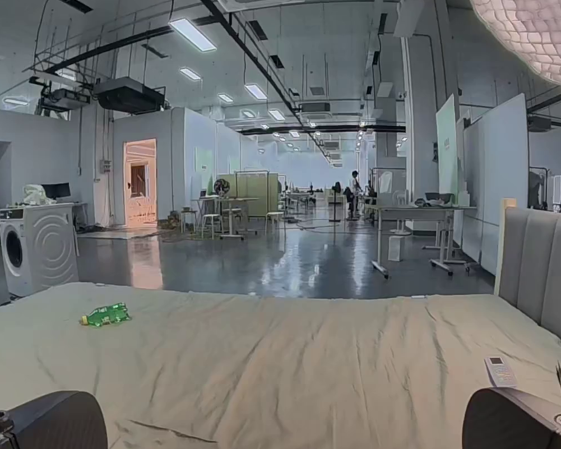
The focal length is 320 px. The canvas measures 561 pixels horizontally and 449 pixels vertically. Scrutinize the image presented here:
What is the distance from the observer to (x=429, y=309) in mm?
984

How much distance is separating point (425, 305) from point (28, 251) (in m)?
2.908

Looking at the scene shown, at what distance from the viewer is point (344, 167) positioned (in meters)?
7.630

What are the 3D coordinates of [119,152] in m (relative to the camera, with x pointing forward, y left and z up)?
(7.403, 4.117, 1.874)

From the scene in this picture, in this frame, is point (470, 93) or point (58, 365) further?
point (470, 93)

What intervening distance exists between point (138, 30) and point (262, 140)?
13.250ft

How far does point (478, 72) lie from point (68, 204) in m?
8.419

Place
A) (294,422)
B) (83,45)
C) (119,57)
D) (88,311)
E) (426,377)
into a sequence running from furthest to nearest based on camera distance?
1. (119,57)
2. (83,45)
3. (88,311)
4. (426,377)
5. (294,422)

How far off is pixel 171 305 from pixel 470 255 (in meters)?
3.709

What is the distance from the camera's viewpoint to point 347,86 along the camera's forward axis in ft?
26.175

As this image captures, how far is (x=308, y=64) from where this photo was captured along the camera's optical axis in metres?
7.967

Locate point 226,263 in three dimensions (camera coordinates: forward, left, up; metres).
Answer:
(4.129, 0.709, -0.506)

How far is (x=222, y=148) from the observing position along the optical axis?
785.9 centimetres

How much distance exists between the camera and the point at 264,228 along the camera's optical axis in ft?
22.399

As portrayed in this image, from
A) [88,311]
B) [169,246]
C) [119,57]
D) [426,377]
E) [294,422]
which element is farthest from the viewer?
[119,57]

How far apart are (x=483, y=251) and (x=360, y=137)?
5.001 meters

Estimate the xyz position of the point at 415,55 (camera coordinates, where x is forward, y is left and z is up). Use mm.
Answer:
(5513, -2705, 3456)

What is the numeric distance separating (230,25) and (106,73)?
424.4cm

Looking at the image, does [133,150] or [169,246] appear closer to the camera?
[169,246]

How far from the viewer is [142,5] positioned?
16.876 feet

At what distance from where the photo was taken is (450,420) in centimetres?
44.9

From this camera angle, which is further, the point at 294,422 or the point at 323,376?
the point at 323,376

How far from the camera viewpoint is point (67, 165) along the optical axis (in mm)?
6997
